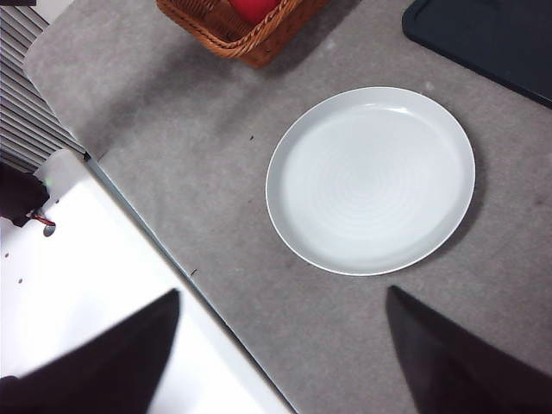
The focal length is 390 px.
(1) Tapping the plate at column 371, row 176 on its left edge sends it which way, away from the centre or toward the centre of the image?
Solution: away from the centre
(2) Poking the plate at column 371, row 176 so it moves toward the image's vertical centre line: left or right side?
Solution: right
